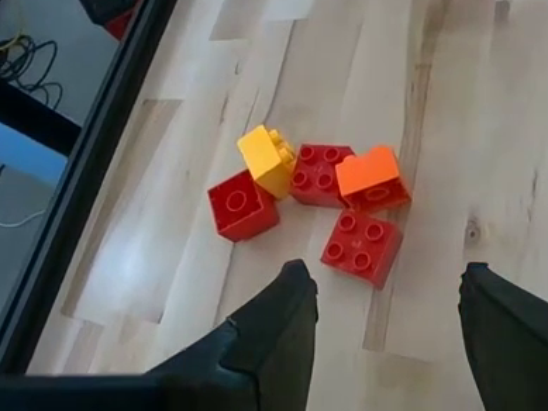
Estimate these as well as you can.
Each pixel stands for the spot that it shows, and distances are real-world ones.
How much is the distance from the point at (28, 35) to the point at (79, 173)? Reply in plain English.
Straight-line distance, the point at (28, 35) to the point at (79, 173): 232.1 centimeters.
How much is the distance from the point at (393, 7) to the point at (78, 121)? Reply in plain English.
Straight-line distance, the point at (393, 7) to the point at (78, 121): 178.6 centimeters.
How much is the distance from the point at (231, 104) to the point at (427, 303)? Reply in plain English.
Straight-line distance, the point at (231, 104) to the point at (427, 303): 20.0 centimeters.
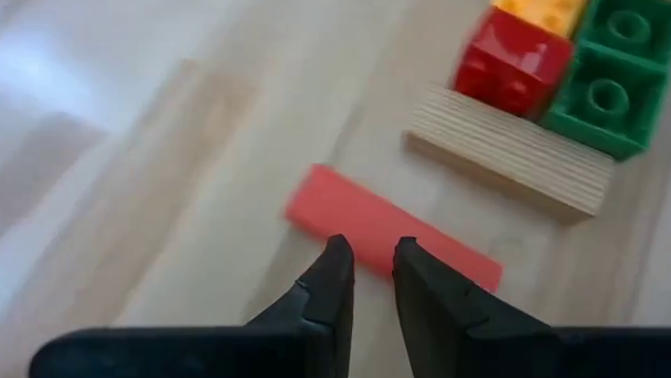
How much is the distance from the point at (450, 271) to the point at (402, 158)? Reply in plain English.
Straight-line distance, the point at (450, 271) to the point at (402, 158): 7.3 centimeters.
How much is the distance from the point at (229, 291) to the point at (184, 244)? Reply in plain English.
Straight-line distance, the point at (229, 291) to the point at (184, 244): 2.7 centimeters.
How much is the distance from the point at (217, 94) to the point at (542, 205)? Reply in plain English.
Straight-line distance, the point at (217, 94) to the point at (542, 205): 14.3 centimeters.
